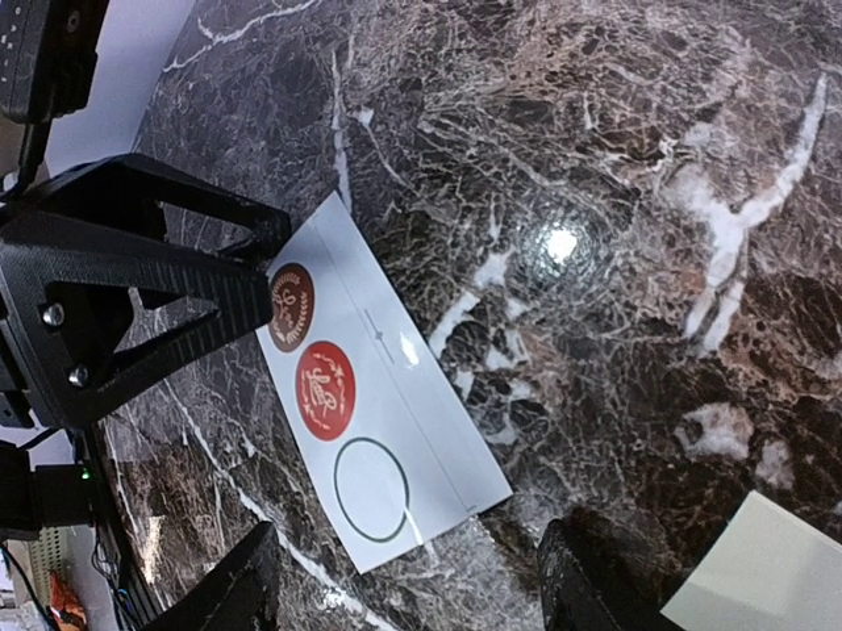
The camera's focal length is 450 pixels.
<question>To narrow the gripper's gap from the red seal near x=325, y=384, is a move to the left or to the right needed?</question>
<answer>Left.</answer>
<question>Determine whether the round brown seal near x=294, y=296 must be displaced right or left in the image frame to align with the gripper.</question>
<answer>Right.</answer>
